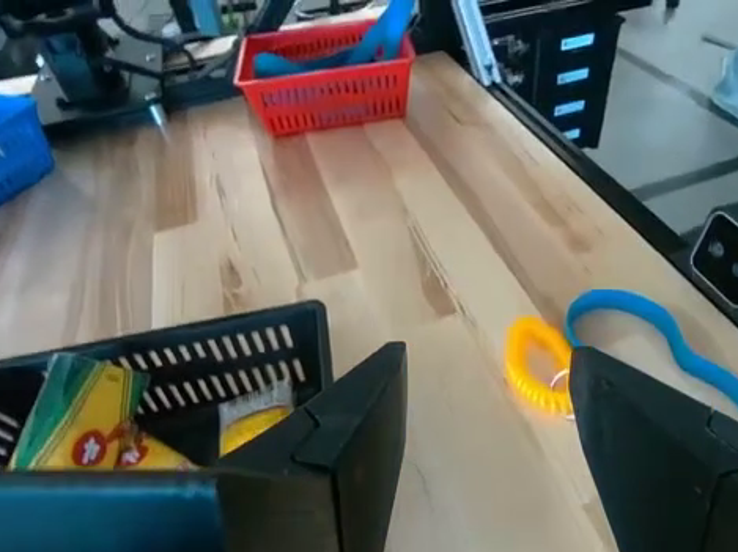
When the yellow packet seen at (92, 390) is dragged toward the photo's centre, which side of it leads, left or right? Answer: right
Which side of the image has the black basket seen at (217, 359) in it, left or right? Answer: left
